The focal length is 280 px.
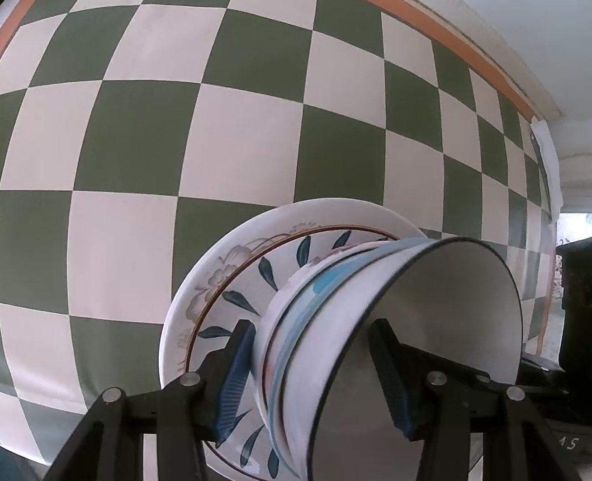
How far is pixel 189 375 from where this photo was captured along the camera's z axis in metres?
0.079

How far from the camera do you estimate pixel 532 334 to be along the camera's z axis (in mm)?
355

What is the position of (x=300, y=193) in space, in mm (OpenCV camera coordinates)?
(3, -32, 190)

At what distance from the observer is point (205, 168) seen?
0.550 ft

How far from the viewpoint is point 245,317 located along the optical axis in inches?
5.54

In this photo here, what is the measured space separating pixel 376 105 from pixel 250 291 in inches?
7.28

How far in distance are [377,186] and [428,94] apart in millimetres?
133

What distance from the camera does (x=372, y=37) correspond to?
21.3 centimetres

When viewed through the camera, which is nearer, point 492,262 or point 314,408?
point 314,408

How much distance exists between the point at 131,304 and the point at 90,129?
11.9 cm

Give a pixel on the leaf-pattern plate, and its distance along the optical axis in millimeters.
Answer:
(264, 271), 142 millimeters

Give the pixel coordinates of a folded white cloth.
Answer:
(544,148)

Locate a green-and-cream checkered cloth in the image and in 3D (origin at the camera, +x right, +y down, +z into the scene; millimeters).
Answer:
[128,126], at (-110, -75, 148)

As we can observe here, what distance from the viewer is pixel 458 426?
0.049 meters

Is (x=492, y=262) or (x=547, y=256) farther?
(x=547, y=256)

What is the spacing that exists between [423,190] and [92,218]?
0.859ft

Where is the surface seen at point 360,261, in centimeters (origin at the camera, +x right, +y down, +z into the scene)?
(2.2, 0.7, 9.6)

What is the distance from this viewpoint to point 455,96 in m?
0.255

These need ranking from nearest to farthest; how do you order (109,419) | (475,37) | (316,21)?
(109,419) < (316,21) < (475,37)

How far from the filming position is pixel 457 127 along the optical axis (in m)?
0.253
